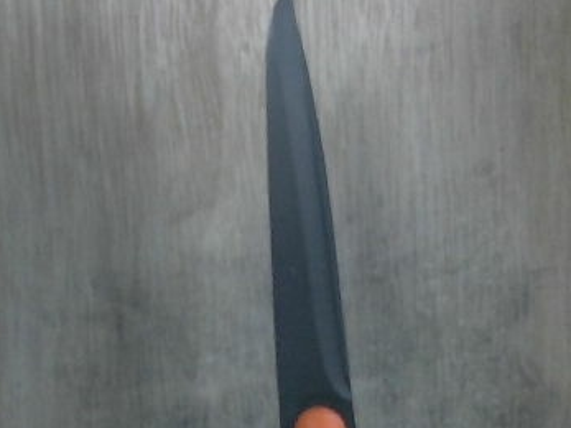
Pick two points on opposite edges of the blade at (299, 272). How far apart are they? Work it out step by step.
True span ≈ 1.2 cm
Endpoints: (274, 274), (336, 270)
Span in pixels = √((336 − 274)² + (274 − 270)²) = 62 px
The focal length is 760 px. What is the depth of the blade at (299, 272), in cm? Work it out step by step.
Depth = focal length × true span / span in pixels = 760 × 1.2 / 62 = 14.7 cm
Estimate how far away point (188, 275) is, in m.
0.179
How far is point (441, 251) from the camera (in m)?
0.188
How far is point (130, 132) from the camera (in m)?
0.172
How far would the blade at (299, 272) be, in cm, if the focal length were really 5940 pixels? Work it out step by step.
Depth = focal length × true span / span in pixels = 5940 × 1.2 / 62 = 115.0 cm
